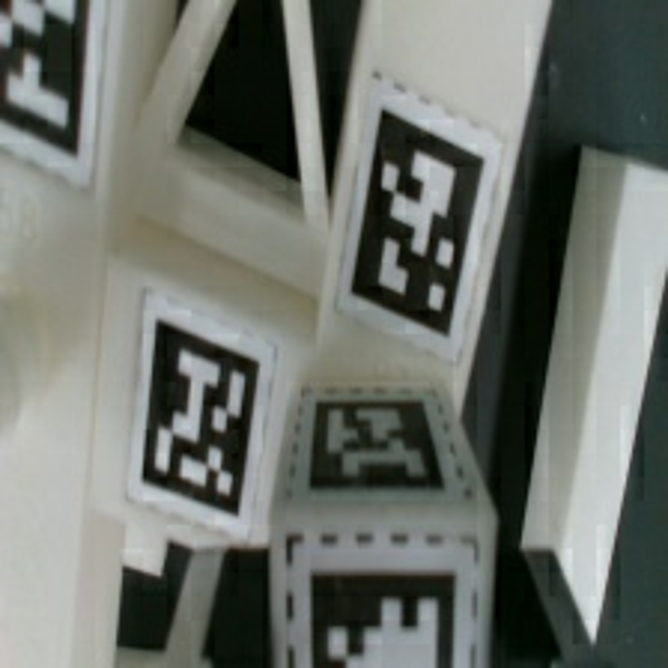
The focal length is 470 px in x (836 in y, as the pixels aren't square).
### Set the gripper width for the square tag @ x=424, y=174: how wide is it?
I'd put it at 2.4 cm.

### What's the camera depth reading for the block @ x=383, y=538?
It's about 6.2 cm away.

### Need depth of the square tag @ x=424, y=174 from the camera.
Its depth is about 8.6 cm.

